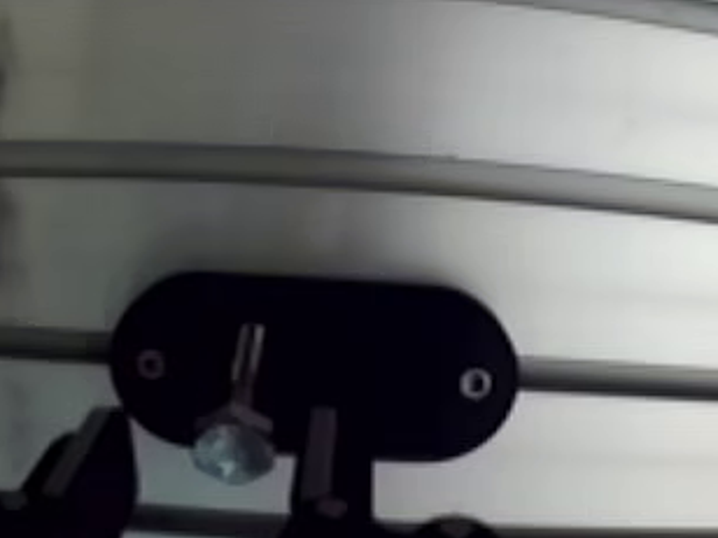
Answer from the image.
Based on this photo, what's the distance between the surface at (157, 15) and the surface at (576, 189)? Tell me briefly.
Answer:
Estimated: 4.6 inches.
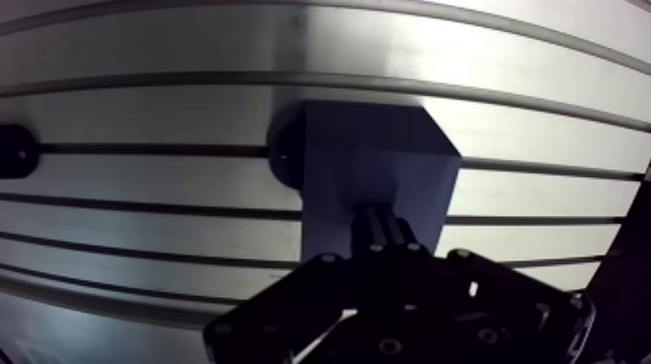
Based on this photo, what's the distance between the surface at (51, 348) and the surface at (202, 105)? Tell me briefly.
Answer:
Estimated: 16.1 inches.
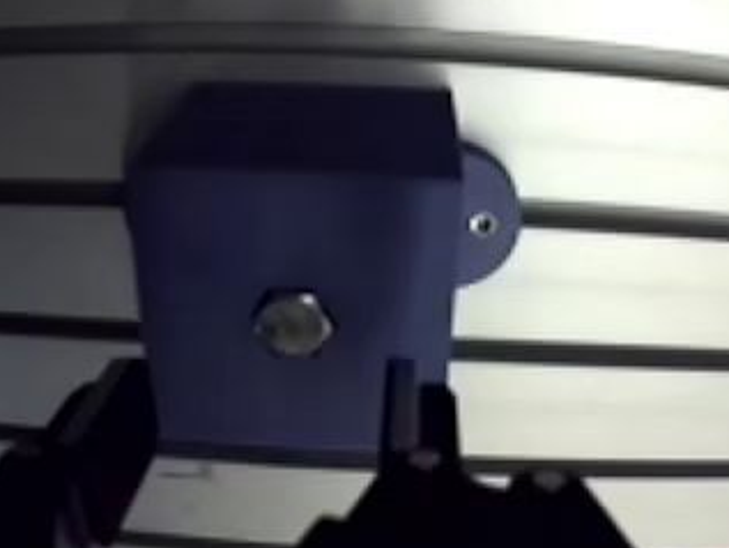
Based on this photo, what's the distance between the surface at (474, 139) and the surface at (267, 252)? Tell me briefly.
Answer:
Estimated: 3.4 inches.
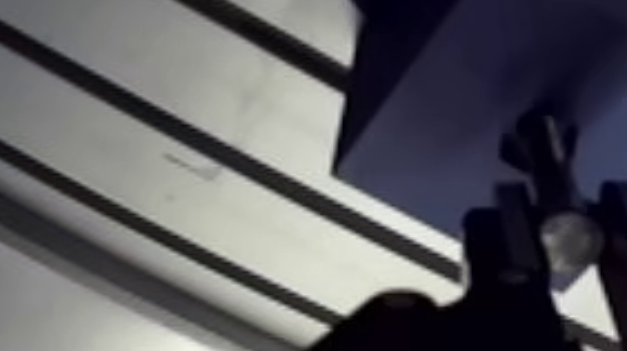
Based on this photo, what's the distance between the surface at (287, 36) and the surface at (187, 265)? Tell me briefly.
Answer:
Estimated: 4.3 inches.
